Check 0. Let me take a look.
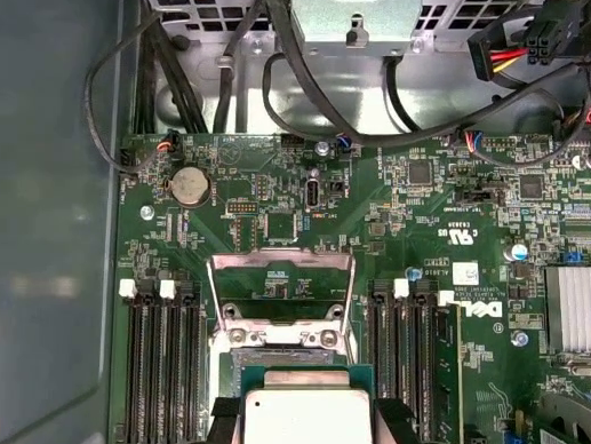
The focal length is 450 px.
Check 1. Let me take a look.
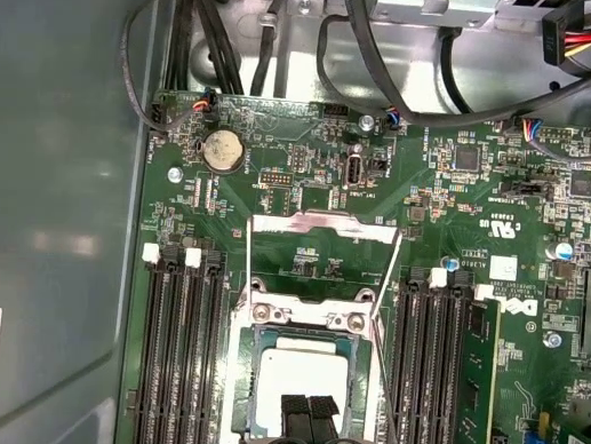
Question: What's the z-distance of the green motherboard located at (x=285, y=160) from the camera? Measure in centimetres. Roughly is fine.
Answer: Depth: 23 cm.

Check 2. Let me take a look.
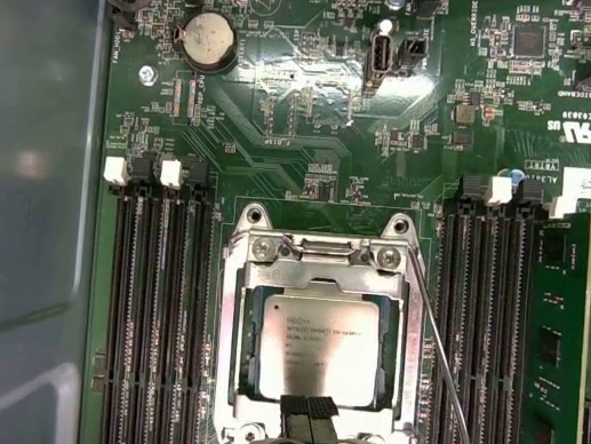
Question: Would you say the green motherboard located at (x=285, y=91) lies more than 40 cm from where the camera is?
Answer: Nope

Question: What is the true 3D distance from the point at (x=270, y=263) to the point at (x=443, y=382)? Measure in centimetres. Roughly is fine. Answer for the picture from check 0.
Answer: 10 cm

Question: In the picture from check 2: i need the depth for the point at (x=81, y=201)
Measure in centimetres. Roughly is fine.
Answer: 17 cm or so.

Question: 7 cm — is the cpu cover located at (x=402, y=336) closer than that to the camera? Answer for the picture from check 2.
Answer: Nope

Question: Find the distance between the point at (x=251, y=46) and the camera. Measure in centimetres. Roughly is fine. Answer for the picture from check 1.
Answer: About 25 cm from the camera.

